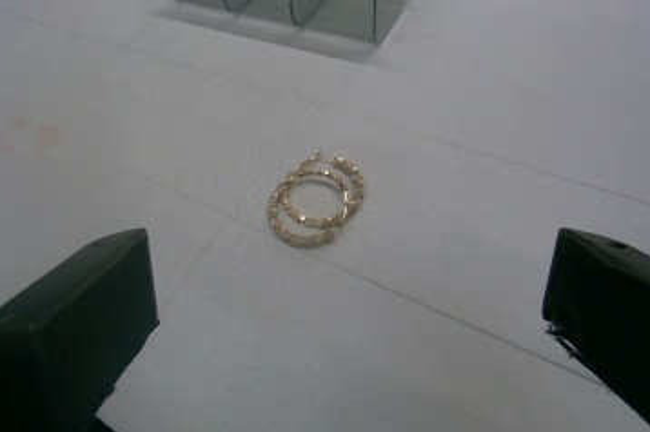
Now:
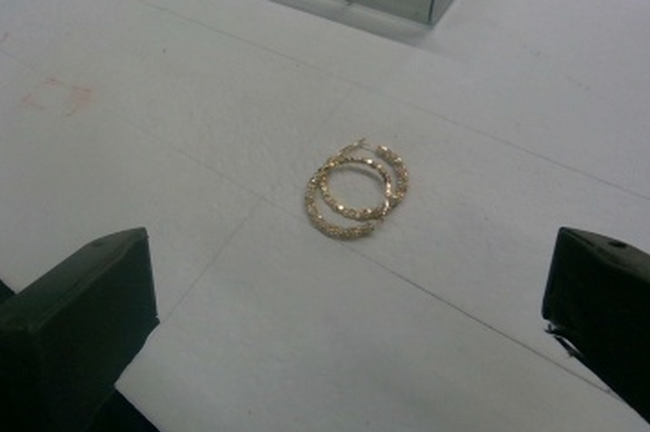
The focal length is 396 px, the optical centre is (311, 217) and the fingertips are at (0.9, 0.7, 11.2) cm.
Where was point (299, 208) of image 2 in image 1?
[263, 222]
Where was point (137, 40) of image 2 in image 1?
[101, 78]
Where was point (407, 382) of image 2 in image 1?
[377, 378]
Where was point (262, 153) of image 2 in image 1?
[225, 173]
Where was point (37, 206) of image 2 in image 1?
[7, 242]
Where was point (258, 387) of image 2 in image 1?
[233, 397]
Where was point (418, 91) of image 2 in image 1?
[369, 104]
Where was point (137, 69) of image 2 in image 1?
[102, 105]
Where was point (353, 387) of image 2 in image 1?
[325, 388]
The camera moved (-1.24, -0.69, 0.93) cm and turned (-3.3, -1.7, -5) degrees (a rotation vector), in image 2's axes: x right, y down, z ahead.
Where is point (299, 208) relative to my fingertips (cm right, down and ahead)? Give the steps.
In image 1: (263, 222)
Lens distortion: small
Without the rotation = (263, 222) rotated by (3.3, 1.7, 5) degrees = (276, 196)
Shift in x = 276 - 299 = -23 px
Pixels from centre = 276 - 311 = -35 px
Depth = (focal length * move right - pixels from centre * move ahead) / shift = (396 * (-1.24) - (-35) * 0.93) / (-23) = (-491.04 - (-32.55)) / (-23) = -458.49 / (-23) = 19.9 cm
Right of the camera = (x - centre x) * depth / focal length = (299 - 311) * 19.9 / 396 = -0.6 cm
Down from the camera = (y - centre y) * depth / focal length = (208 - 217) * 19.9 / 396 = -0.5 cm
Offset = (right, down, depth) - fingertips = (-0.6, -0.5, 19.9) - (0.9, 0.7, 11.2) = (-1.5, -1.2, 8.7) cm
Between the fingers? no
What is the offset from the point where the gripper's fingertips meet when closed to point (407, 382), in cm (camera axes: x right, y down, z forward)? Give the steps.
In image 1: (377, 378)
Lens distortion: small
Without the rotation = (377, 378) rotated by (3.3, 1.7, 5) degrees = (374, 358)
Shift in x = 374 - 407 = -33 px
Pixels from centre = 374 - 311 = 63 px
Depth = (focal length * move right - pixels from centre * move ahead) / shift = (396 * (-1.24) - 63 * 0.93) / (-33) = (-491.04 - 58.59) / (-33) = -549.63 / (-33) = 16.7 cm
Right of the camera = (x - centre x) * depth / focal length = (407 - 311) * 16.7 / 396 = 4.0 cm
Down from the camera = (y - centre y) * depth / focal length = (382 - 217) * 16.7 / 396 = 7.0 cm
Offset = (right, down, depth) - fingertips = (4.0, 7.0, 16.7) - (0.9, 0.7, 11.2) = (3.1, 6.3, 5.5) cm
Between the fingers? no
